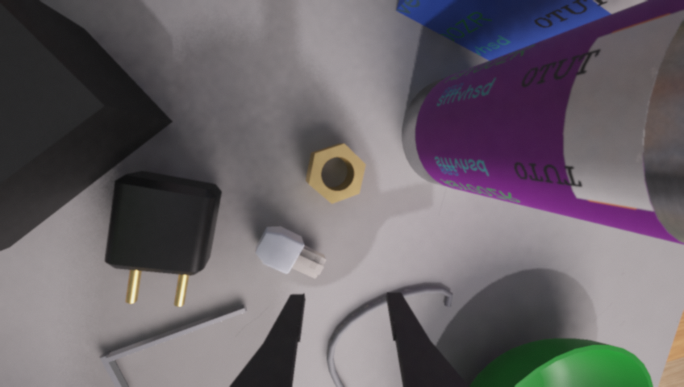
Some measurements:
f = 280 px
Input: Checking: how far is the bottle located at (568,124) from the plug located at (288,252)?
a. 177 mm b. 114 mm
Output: b
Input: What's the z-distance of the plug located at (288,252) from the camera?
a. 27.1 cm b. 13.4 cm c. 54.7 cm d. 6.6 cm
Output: b
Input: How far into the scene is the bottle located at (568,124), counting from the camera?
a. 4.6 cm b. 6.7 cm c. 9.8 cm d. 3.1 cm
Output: b
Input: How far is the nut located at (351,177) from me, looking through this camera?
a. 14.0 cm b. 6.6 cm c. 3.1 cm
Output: a
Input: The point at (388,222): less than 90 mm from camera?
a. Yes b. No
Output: b
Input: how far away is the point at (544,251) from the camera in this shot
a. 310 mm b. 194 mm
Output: b
